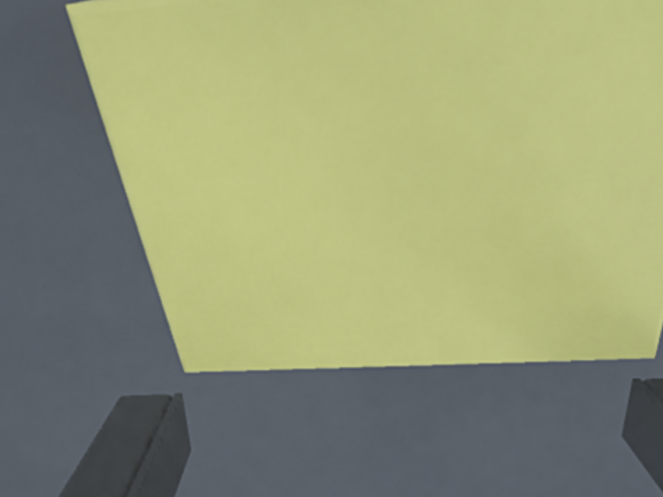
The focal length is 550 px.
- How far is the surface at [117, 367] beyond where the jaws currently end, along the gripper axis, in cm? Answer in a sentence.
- The forward distance from the fingertips along the tool axis to the surface at [117, 367] is 6.6 centimeters.
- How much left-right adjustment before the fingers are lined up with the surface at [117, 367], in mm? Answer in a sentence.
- Measured left/right from the fingertips, the surface at [117, 367] sits 77 millimeters left.
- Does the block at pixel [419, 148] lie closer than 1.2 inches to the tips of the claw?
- no
